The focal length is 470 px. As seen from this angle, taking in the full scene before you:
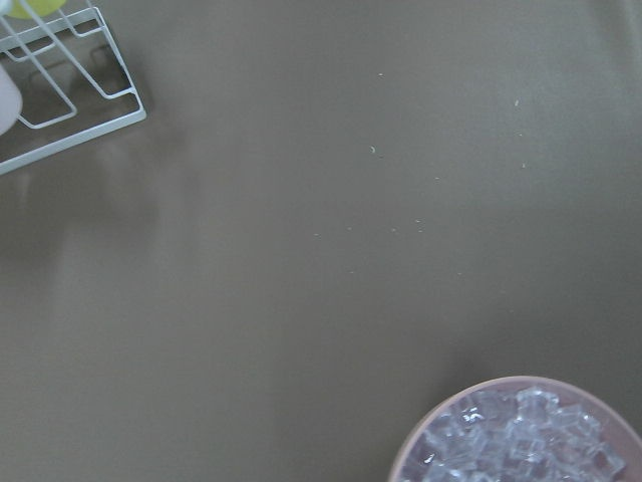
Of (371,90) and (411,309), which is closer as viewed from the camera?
(411,309)

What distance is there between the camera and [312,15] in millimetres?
499

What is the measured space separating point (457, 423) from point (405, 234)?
0.571 feet

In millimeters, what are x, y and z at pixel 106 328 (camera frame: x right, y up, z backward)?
(-185, -73, -401)

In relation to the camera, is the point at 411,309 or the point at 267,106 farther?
the point at 267,106

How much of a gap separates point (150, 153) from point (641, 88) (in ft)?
1.715

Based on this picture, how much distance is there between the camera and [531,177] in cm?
46.9

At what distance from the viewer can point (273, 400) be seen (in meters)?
0.397

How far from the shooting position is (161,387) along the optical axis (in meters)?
0.392

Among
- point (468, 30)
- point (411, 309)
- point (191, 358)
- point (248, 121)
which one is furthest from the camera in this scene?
point (468, 30)

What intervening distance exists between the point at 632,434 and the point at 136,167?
45.3cm

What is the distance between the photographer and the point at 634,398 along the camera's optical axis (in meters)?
0.420

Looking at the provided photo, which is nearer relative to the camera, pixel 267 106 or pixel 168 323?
pixel 168 323

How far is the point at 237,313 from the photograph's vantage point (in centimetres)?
41.3

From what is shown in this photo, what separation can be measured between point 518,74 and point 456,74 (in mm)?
68

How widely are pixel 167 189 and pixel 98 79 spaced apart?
13.4 centimetres

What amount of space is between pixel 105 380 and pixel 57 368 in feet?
0.136

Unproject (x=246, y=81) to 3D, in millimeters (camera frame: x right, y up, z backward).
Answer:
(-76, 163, -471)

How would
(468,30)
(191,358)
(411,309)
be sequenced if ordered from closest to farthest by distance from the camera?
(191,358)
(411,309)
(468,30)

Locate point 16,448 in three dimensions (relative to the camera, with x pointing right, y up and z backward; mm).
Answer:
(-245, -165, -372)

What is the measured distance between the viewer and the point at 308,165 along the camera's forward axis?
17.86 inches

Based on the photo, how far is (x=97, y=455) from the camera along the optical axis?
14.79 inches

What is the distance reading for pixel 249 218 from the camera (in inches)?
17.13
